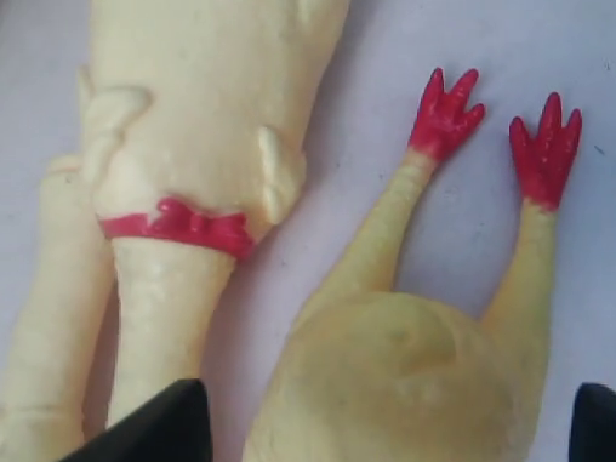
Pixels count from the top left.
> Seen from the camera, does reaching the chicken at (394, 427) from its left put the hand between the red feet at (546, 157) and the chicken?
no
> With only rightward moves allowed in the camera's view, which of the red feet or the chicken should be moved to close the gap between them?
the chicken
> In a Cartesian frame with y pointing up over the image, would subtracting the y of the chicken from the y of the red feet give a positive or negative number?
positive
> At a constant speed, which of the chicken or the red feet would the camera reach sooner if heading straight for it?
the chicken
> Towing the chicken and the red feet away from the lens together, is the red feet the trailing one?
no
> With image rows numbered from the top starting at zero, is the row number of the chicken smaller than that of the red feet?
no
